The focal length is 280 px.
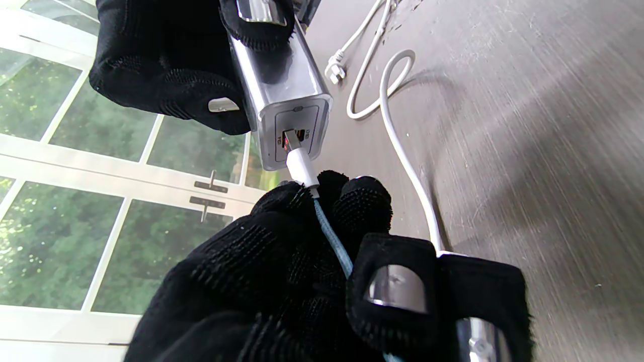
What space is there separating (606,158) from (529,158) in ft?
0.110

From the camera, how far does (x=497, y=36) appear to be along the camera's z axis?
0.195m

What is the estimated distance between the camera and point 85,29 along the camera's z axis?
596mm

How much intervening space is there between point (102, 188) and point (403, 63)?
1.766 feet

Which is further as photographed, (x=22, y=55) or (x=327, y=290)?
(x=22, y=55)

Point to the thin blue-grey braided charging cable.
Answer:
(329, 234)

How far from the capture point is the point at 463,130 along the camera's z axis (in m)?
0.203

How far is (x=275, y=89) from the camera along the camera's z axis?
120 mm

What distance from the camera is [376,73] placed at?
33.6cm

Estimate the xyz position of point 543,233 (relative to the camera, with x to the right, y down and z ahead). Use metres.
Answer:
(0.120, 0.021, 0.143)

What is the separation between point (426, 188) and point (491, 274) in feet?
0.547

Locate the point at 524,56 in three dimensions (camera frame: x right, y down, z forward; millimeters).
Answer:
(134, -87, 174)

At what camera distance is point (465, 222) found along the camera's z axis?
0.606ft

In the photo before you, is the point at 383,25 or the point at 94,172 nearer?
the point at 383,25

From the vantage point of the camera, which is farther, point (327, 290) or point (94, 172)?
point (94, 172)

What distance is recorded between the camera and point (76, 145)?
19.79 inches

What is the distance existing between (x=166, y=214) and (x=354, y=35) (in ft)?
1.495

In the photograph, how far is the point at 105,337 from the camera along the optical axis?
0.419 meters
